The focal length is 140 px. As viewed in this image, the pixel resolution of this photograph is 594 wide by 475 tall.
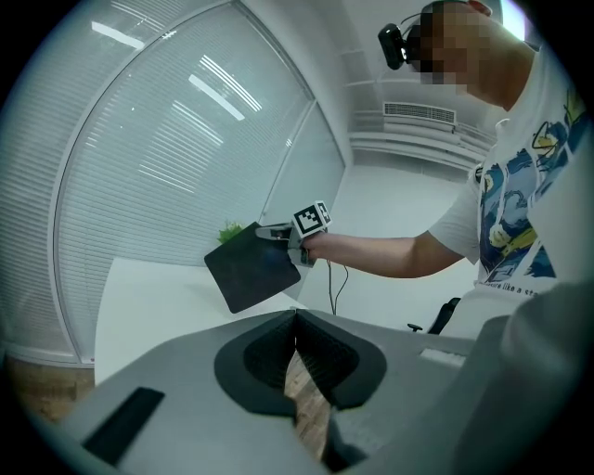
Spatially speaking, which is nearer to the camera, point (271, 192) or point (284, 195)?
point (271, 192)

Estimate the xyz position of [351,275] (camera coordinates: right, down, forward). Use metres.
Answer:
(0.714, 0.509, 1.759)

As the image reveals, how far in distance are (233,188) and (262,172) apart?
0.25 metres

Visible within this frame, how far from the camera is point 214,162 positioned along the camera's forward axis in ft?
2.10

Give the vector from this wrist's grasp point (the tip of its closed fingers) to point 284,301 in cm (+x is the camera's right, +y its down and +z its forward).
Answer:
(-7.8, 29.8, 60.1)

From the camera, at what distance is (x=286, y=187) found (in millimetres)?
1144

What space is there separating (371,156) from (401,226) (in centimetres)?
128.9

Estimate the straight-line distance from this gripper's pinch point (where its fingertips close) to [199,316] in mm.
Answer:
459

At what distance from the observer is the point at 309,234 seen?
30.9 cm

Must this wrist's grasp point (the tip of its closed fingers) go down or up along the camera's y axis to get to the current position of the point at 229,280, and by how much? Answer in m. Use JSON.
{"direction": "down", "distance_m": 0.081}

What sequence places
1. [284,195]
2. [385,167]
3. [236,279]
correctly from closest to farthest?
[236,279] < [284,195] < [385,167]

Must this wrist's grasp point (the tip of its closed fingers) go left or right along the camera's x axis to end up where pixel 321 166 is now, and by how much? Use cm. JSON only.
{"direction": "right", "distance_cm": 26.6}

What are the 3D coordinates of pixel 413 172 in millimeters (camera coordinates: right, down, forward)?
(1769, -993, 1665)

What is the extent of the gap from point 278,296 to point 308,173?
115.9 cm

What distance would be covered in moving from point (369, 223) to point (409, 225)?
0.55 metres

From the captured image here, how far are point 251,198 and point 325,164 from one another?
1082mm

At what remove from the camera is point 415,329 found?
115.3 cm

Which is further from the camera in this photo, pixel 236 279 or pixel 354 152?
pixel 354 152

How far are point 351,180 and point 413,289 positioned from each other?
5.846ft

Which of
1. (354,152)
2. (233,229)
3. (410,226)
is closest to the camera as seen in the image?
(233,229)

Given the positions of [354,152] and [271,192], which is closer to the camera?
[271,192]

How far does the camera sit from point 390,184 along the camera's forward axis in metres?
1.78

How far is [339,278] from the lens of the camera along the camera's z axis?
1.81 metres

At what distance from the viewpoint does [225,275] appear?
1.303ft

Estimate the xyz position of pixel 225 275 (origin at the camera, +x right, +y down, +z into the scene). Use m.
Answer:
(-0.224, 0.119, 0.398)

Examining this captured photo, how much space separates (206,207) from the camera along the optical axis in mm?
679

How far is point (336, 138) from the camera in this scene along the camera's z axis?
1.54 meters
